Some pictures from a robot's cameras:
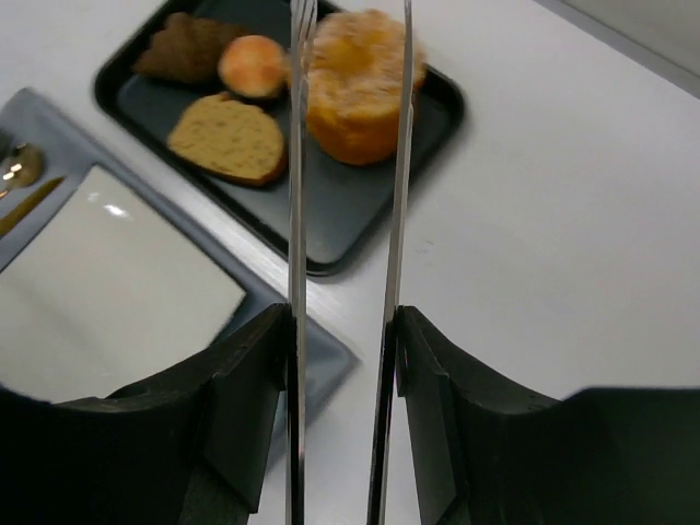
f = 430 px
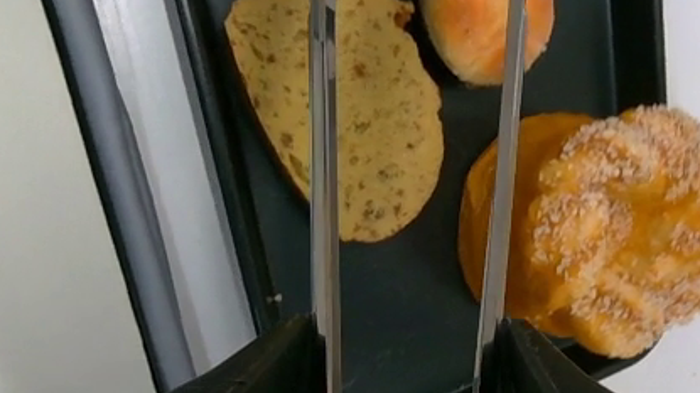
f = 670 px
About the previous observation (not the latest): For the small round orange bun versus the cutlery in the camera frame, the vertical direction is up.
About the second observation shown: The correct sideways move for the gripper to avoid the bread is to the left.
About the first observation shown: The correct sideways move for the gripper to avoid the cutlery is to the right.
